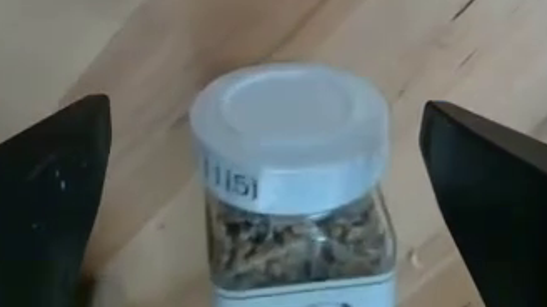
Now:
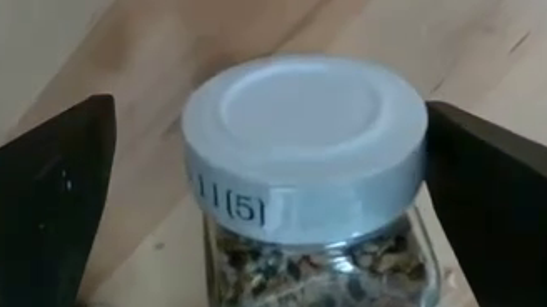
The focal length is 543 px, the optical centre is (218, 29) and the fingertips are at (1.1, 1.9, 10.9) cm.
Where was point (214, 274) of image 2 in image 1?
[213, 242]
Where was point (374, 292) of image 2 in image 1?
[342, 258]
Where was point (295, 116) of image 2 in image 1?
[281, 115]
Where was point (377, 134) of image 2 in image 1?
[349, 128]
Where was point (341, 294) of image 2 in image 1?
[315, 258]
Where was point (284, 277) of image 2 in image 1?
[271, 244]
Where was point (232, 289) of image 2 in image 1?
[228, 254]
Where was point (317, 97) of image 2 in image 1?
[299, 100]
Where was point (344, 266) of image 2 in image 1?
[318, 235]
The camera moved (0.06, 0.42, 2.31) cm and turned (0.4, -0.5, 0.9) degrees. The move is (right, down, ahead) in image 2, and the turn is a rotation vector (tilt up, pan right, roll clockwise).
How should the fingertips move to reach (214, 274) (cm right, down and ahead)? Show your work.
In image 1: (213, 242)
Lens distortion: small
With the camera's turn undone = (213, 242) rotated by (-0.4, 0.5, -0.9) degrees = (221, 246)
Parallax in y = 246 - 274 = -28 px
Pixels from centre = 246 - 29 = 217 px
Depth = (focal length · move down - pixels from centre · move ahead) / parallax = (543 · 0.42 - 217 · 2.31) / (-28) = (228.06 - 501.27) / (-28) = -273.21 / (-28) = 9.8 cm
Right of the camera = (x - centre x) · depth / focal length = (214 - 218) · 9.8 / 543 = -0.1 cm
Down from the camera = (y - centre y) · depth / focal length = (274 - 29) · 9.8 / 543 = 4.4 cm
Offset = (right, down, depth) - fingertips = (-0.1, 4.4, 9.8) - (1.1, 1.9, 10.9) = (-1.2, 2.5, -1.1) cm
Between the fingers? no
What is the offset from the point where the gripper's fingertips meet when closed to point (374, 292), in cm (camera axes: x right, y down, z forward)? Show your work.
In image 1: (342, 258)
Lens distortion: small
With the camera's turn undone = (342, 258) rotated by (-0.4, 0.5, -0.9) degrees = (351, 261)
Parallax in y = 261 - 292 = -31 px
Pixels from centre = 261 - 29 = 232 px
Depth = (focal length · move down - pixels from centre · move ahead) / parallax = (543 · 0.42 - 232 · 2.31) / (-31) = (228.06 - 535.92) / (-31) = -307.86 / (-31) = 9.9 cm
Right of the camera = (x - centre x) · depth / focal length = (374 - 218) · 9.9 / 543 = 2.8 cm
Down from the camera = (y - centre y) · depth / focal length = (292 - 29) · 9.9 / 543 = 4.8 cm
Offset = (right, down, depth) - fingertips = (2.8, 4.8, 9.9) - (1.1, 1.9, 10.9) = (1.7, 2.9, -1.0) cm
Between the fingers? no
